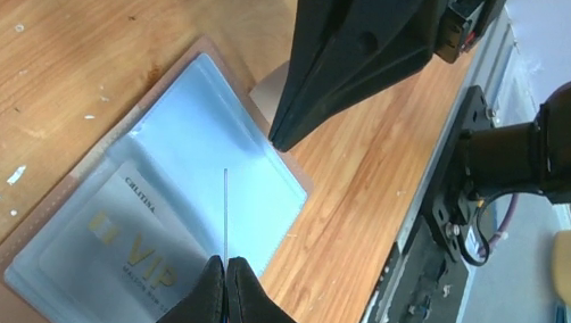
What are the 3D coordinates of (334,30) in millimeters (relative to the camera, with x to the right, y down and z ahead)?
(18, -49, 194)

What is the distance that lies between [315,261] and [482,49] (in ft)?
1.36

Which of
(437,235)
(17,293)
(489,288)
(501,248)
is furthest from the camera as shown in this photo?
(501,248)

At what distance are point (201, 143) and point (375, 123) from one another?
186 mm

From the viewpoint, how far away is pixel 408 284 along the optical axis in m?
0.39

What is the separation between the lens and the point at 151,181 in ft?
0.65

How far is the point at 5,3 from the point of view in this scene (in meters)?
0.17

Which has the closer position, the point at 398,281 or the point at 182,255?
the point at 182,255

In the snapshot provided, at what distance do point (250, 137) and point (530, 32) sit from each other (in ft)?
1.97

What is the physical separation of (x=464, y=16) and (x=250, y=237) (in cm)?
13.0

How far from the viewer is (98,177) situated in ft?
0.58

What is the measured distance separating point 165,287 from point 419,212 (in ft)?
0.90

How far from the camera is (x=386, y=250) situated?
0.36 metres

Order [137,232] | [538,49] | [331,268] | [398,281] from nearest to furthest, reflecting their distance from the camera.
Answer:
[137,232] < [331,268] < [398,281] < [538,49]

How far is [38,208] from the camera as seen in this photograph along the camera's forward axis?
0.17 m

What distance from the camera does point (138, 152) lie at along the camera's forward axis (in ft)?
0.63

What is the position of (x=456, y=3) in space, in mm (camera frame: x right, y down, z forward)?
(60, -55, 185)

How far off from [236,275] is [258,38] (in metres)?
0.19

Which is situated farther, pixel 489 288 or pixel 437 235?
pixel 489 288

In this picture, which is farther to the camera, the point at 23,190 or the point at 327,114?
the point at 327,114

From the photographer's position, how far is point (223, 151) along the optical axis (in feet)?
0.76

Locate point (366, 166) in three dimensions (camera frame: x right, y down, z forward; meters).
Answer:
(0.056, 0.004, 0.357)

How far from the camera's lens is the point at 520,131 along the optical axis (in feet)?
1.47
